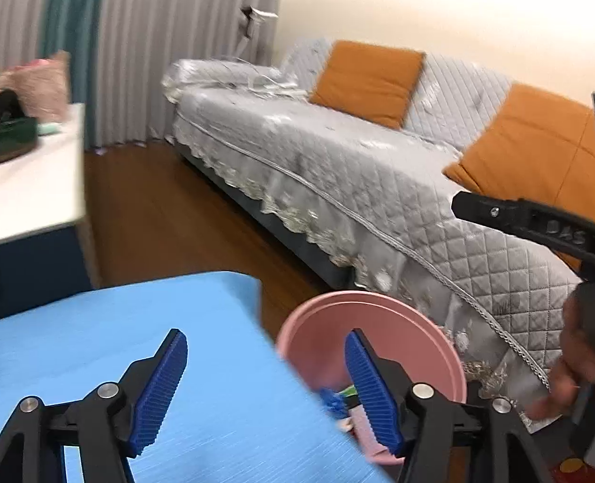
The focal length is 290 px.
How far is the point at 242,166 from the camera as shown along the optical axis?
0.945 meters

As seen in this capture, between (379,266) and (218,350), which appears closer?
(218,350)

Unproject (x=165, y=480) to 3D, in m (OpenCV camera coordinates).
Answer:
(-0.086, 0.163, 0.133)

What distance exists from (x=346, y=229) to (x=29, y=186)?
599mm

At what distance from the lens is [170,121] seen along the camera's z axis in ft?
6.082

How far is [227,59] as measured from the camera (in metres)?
1.824

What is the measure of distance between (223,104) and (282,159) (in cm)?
42.8

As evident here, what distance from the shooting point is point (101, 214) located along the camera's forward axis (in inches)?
37.09

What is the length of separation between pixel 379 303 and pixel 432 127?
949 mm

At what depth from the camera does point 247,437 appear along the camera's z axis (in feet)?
0.588

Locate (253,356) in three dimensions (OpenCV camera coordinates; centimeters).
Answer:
(-3.8, 10.2, 24.5)

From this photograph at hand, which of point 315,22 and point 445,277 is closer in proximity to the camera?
point 445,277

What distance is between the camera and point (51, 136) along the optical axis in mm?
424

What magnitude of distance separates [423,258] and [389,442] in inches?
19.71

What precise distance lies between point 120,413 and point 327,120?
3.196 ft

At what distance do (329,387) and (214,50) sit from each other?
220.3 cm

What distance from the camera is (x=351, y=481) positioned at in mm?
160

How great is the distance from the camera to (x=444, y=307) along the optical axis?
0.490 meters

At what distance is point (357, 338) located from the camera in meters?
0.108

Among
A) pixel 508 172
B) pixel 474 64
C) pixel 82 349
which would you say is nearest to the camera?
pixel 82 349

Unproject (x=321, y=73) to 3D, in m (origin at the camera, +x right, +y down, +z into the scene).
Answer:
(0.139, -0.834, 1.280)

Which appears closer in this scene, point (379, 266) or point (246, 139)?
point (379, 266)

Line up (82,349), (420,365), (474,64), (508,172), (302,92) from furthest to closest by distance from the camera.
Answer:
(302,92)
(474,64)
(508,172)
(420,365)
(82,349)
